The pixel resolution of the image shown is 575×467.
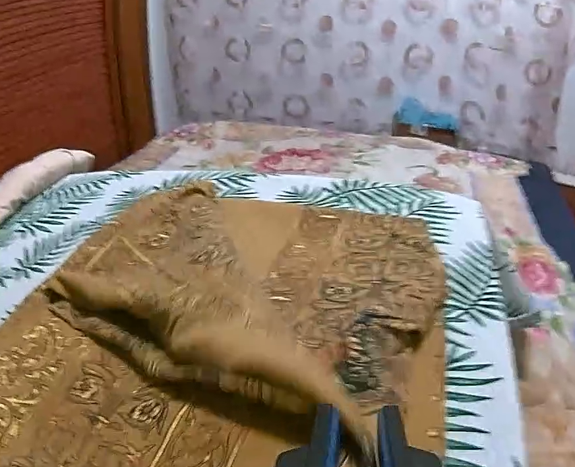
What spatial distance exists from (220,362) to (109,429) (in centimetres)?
6.7

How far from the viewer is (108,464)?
0.150 m

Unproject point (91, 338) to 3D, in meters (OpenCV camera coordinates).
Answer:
(-0.120, 0.056, 0.222)

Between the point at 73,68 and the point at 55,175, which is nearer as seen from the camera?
the point at 55,175

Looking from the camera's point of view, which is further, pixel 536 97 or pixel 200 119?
pixel 200 119

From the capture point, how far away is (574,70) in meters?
1.601

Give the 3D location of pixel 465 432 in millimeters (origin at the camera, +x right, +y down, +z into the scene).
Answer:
(96, 107, 191)

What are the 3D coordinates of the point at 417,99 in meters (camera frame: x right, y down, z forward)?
(0.623, -0.698, 1.939)

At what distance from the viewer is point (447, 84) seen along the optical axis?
1.850 metres

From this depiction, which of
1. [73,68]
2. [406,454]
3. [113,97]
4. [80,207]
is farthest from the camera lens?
[113,97]

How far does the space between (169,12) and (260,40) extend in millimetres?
588

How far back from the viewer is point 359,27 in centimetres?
185.6

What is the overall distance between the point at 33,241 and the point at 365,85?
187.3 centimetres

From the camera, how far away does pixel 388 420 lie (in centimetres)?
9.8

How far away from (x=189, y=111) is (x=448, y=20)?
58.21 inches

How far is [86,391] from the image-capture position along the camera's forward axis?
188mm

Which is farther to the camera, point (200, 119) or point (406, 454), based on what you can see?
point (200, 119)

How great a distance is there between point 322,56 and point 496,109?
91.1 cm

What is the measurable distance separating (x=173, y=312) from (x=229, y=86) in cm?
217.7

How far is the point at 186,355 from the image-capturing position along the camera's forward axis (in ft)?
0.598

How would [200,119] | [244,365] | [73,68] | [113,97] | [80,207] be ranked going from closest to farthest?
[244,365], [80,207], [73,68], [113,97], [200,119]

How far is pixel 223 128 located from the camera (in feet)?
5.245

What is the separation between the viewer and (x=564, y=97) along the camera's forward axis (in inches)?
66.12
